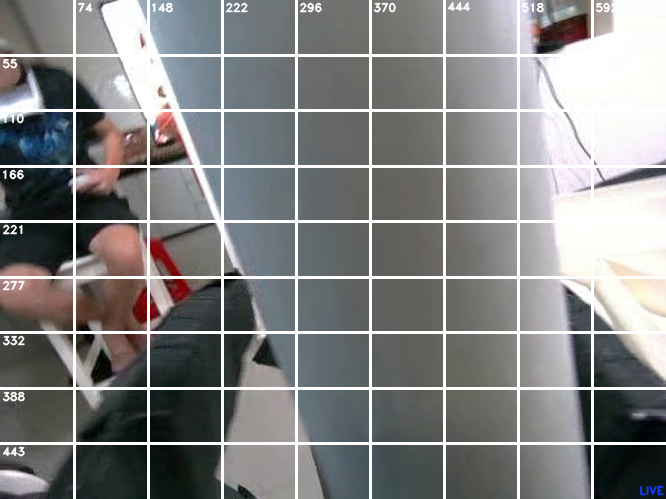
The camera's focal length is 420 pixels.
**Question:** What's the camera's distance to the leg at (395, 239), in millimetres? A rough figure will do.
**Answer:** 46

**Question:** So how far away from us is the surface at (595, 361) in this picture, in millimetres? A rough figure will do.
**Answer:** 66

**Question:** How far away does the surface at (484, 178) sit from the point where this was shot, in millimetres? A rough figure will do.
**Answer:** 46

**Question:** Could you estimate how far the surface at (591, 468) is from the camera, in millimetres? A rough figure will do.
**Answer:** 63

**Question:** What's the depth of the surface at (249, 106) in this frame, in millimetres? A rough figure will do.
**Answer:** 44

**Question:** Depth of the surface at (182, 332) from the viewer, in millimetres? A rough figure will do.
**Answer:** 72

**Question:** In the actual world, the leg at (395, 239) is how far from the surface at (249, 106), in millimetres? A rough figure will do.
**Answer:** 21

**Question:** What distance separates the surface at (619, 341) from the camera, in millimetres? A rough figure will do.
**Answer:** 71

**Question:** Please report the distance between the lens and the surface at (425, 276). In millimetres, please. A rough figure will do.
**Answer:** 47

